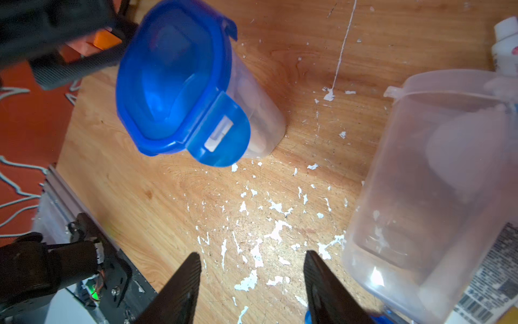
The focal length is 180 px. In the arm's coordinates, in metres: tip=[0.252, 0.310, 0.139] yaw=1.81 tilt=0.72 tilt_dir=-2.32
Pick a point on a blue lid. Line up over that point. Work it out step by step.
Blue lid: at (173, 100)
Where the gripper would land: (301, 219)
Gap right in the picture ≈ -0.036 m
Gap up in the picture ≈ 0.079 m
Picture right, in the arm's axes = (cos(yaw), sin(yaw)) = (cos(1.81), sin(1.81)) = (-0.237, 0.972)
Picture up, in the arm's axes = (-sin(yaw), cos(yaw)) = (-0.972, -0.237)
Move = gap right × picture right + gap up × picture up = -0.036 × (-0.237, 0.972) + 0.079 × (-0.972, -0.237) = (-0.068, -0.054) m
Target = tip + move = (0.252, 0.310) + (-0.068, -0.054) = (0.184, 0.256) m
Length of the move = √((-0.068)² + (-0.054)²) = 0.087 m
Lined up before moving (within 0.02 m)? 0.087 ≥ 0.02, so no
